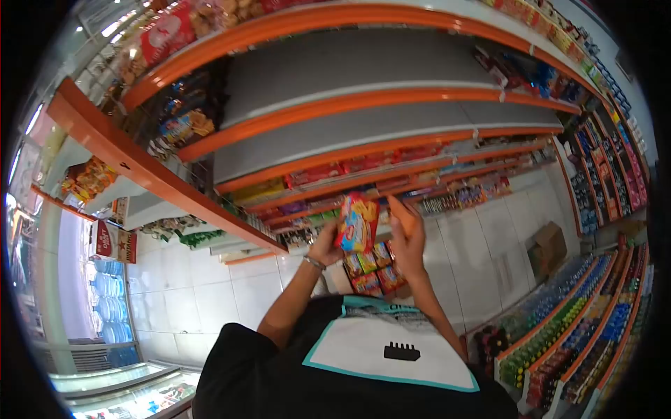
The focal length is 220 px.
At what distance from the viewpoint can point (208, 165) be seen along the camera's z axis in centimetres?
61.0

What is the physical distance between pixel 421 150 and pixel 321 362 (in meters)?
0.705

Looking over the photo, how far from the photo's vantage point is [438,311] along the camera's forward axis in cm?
38.8

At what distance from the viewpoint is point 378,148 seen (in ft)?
2.065

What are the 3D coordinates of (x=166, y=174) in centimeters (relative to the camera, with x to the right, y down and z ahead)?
(-41.8, -10.0, 40.2)

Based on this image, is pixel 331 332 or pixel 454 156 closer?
pixel 331 332

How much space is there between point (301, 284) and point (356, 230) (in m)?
0.178

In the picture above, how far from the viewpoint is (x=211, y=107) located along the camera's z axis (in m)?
0.338

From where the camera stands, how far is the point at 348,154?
0.623 m

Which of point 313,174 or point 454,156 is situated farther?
point 454,156

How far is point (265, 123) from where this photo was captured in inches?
15.49

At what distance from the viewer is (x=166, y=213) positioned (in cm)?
57.3

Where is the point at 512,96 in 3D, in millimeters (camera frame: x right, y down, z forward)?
(523, -352, 395)

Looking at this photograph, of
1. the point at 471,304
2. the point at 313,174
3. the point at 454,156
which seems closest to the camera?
the point at 313,174

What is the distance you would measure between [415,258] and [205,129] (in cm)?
49.8

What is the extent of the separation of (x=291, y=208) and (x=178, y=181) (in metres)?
0.513

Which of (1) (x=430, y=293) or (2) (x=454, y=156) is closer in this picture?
(1) (x=430, y=293)

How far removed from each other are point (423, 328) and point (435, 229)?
48.70 inches

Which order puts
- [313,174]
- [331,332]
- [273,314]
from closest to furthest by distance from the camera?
[331,332] → [273,314] → [313,174]

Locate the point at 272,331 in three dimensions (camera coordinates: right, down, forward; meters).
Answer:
(-0.134, 0.248, 0.395)

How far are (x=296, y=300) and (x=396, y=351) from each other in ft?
0.890

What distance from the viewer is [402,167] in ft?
2.554

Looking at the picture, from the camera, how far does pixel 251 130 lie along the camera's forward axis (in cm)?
39.6
